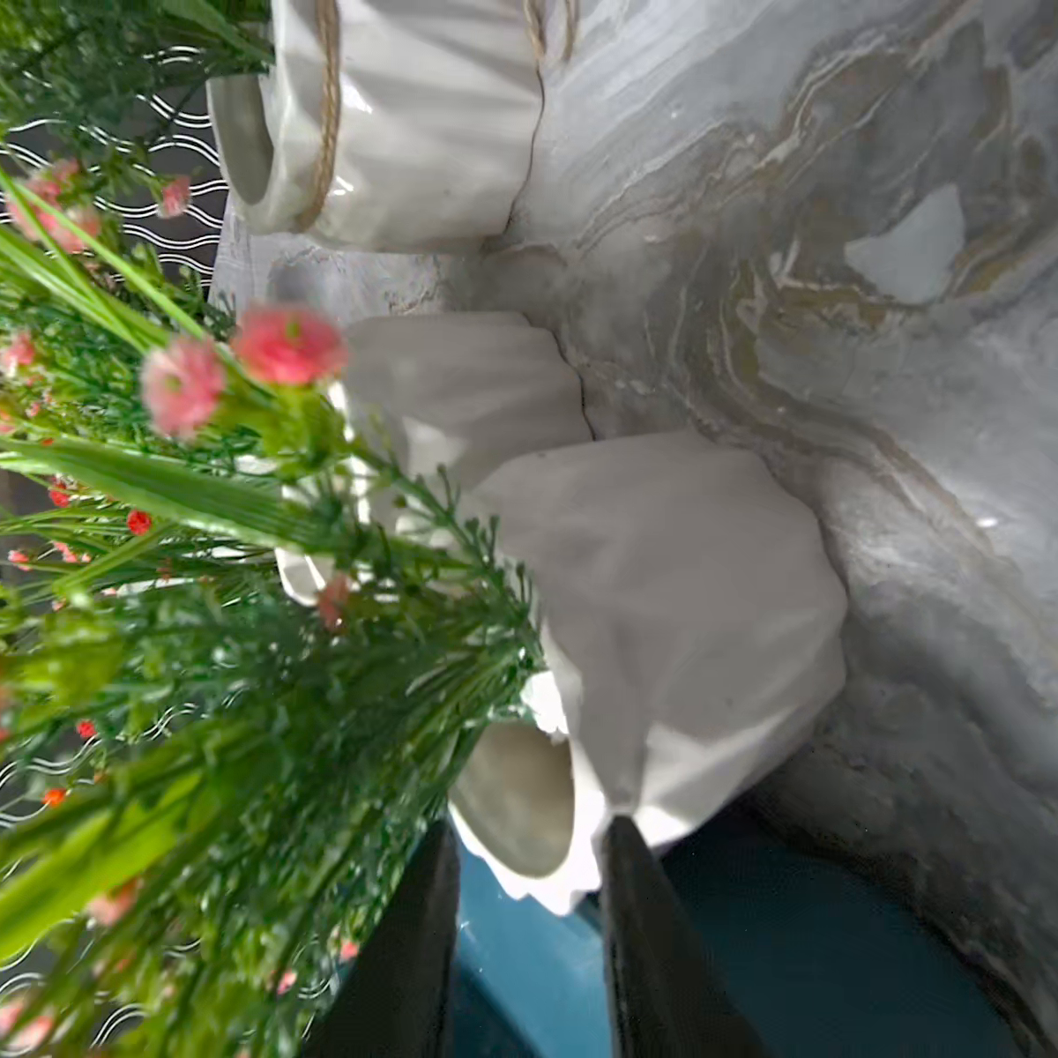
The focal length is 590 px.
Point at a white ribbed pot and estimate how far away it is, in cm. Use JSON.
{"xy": [439, 85], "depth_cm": 16.4}
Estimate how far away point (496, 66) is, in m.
0.17
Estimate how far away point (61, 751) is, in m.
0.09
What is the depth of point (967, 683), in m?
0.12
